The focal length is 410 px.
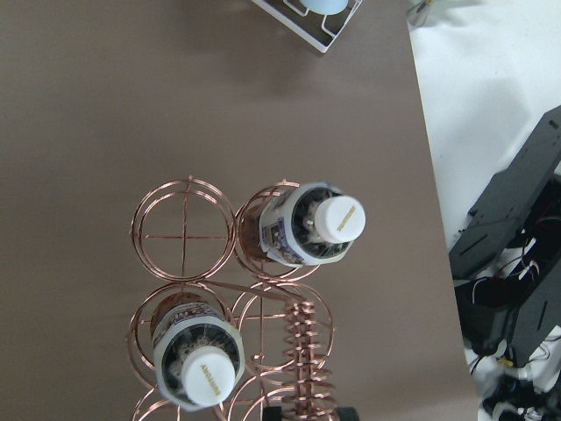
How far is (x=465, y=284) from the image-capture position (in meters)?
0.612

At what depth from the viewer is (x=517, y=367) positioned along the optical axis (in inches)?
23.29

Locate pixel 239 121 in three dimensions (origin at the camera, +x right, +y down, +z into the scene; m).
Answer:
(-0.059, -0.131, 0.586)

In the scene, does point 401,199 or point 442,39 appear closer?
point 401,199

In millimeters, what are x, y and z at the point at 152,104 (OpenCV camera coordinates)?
(-177, -149, 564)

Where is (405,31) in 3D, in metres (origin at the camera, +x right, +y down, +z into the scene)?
(0.206, -0.301, 0.675)

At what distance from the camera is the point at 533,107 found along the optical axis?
0.825 meters

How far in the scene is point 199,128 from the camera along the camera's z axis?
57.2 cm

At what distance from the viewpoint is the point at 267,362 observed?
53.8 cm

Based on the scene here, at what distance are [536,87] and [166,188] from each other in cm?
77.0

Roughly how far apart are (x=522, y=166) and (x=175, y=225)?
61.2 centimetres

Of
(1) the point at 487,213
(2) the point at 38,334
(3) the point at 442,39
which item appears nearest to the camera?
(2) the point at 38,334

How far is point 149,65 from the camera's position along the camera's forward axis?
0.573 m

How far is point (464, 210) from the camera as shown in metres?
0.751

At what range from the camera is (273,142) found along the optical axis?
0.591m

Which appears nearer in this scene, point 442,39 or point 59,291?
point 59,291

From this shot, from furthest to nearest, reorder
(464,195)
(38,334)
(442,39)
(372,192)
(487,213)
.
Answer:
(442,39) > (464,195) > (487,213) > (372,192) > (38,334)

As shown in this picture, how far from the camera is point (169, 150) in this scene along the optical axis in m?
0.558

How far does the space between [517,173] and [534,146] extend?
74mm

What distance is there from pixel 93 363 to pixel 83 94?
348mm

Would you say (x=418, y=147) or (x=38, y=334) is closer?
(x=38, y=334)

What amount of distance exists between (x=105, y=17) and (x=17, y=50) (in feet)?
0.408

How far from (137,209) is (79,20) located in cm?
28.0
